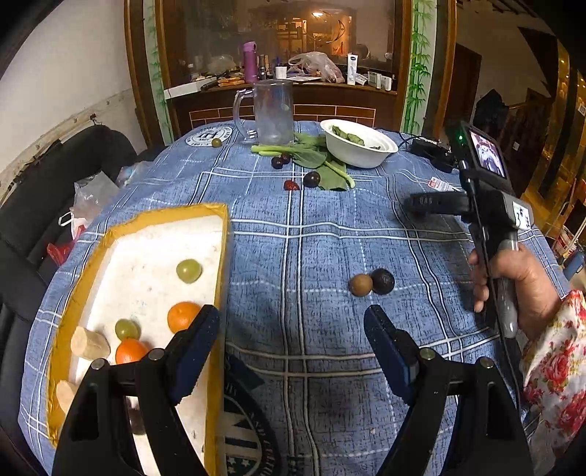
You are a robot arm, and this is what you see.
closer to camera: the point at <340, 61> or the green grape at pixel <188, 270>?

The green grape at pixel <188, 270>

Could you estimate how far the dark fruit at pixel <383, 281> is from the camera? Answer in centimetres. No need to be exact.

20 centimetres

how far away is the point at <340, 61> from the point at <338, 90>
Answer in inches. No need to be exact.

8 inches

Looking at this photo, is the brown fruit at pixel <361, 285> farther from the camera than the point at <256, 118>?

Nope

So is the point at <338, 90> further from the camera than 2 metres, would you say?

Nope

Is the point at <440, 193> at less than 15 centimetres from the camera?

Nope

